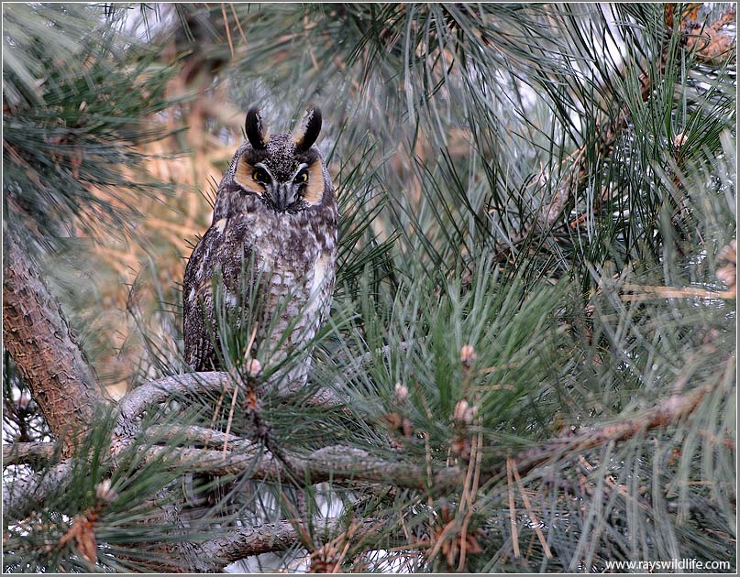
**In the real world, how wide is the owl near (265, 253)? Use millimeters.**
134

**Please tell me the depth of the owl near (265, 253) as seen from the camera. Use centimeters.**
112.0

